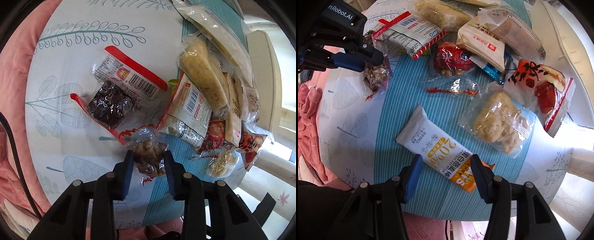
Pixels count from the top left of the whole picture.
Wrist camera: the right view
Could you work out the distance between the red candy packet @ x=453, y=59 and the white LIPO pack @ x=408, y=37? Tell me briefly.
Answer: I'd say 6.5 centimetres.
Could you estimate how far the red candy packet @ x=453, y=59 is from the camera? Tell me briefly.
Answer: Maybe 11.8 centimetres.
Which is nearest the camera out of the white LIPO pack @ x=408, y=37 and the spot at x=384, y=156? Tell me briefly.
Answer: The white LIPO pack @ x=408, y=37, I think.
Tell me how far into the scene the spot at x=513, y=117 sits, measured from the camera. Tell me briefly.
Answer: Around 12.0 centimetres.
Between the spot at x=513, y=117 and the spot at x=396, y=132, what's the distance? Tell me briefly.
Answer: I'd say 15.4 centimetres.
